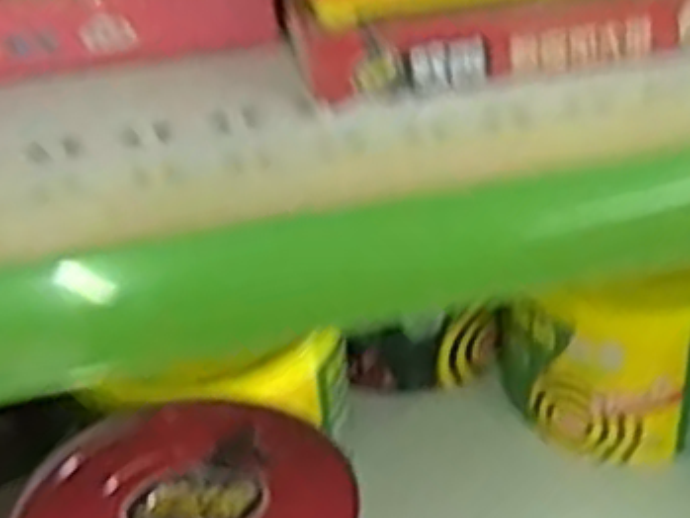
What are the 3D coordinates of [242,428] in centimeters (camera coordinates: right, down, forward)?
(-4.3, 7.3, 49.3)

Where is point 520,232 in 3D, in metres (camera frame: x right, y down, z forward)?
(0.047, -0.007, 0.301)

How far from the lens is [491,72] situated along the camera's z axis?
34.3cm

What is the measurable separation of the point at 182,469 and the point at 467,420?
20.7 cm

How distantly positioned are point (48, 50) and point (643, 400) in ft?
1.11

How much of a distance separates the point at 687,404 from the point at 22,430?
343 mm

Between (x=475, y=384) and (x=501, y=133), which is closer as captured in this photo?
(x=501, y=133)

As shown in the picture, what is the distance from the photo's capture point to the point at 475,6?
1.112 ft

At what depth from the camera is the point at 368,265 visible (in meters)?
0.30

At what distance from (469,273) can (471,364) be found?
0.34 metres

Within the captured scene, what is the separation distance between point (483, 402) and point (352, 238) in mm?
356

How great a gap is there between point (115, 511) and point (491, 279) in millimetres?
226

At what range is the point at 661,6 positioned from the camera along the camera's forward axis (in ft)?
1.12

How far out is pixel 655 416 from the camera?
0.57 m

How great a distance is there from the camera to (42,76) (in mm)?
363

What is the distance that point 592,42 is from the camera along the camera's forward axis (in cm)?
34.3

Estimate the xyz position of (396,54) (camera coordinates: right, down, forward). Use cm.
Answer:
(1.6, -5.8, 33.3)

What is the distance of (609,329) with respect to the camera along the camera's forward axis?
544 mm

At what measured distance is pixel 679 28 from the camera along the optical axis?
347mm
